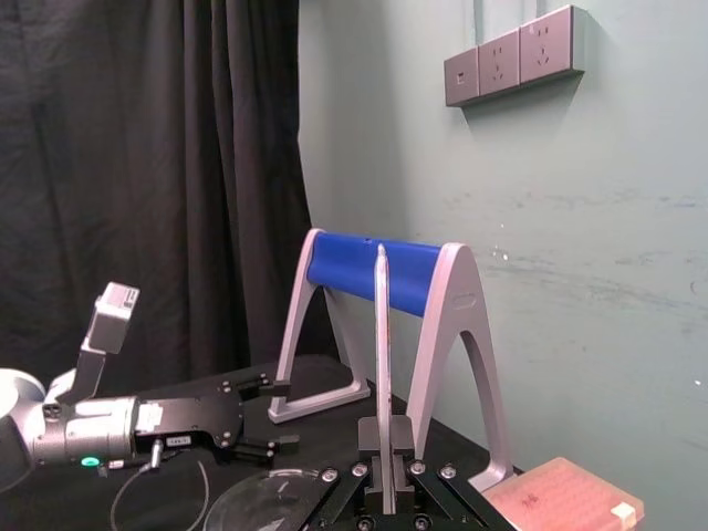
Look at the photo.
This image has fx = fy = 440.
> What depth would a depth sensor at the camera report for the surface at (x=689, y=387)? Use millimetres. Roughly is fine.
about 576 mm
> Which of these is closer to the viewer: the surface at (x=682, y=509) or the surface at (x=543, y=448)?
the surface at (x=682, y=509)
> Checking: how far is the surface at (x=477, y=247) from my camera right now? Use millimetres. Roughly is fine.
about 862 mm
> From this vantage point, how far off is the surface at (x=441, y=99)? Use millimetres. Roughly is fine.
about 888 mm
> distance camera the surface at (x=248, y=490)
Use millimetres. Roughly is fine.
about 313 mm
> How far away does the surface at (x=412, y=281) sit from the point where this was shot? Use millimetres. Roughly is fine.
about 429 mm
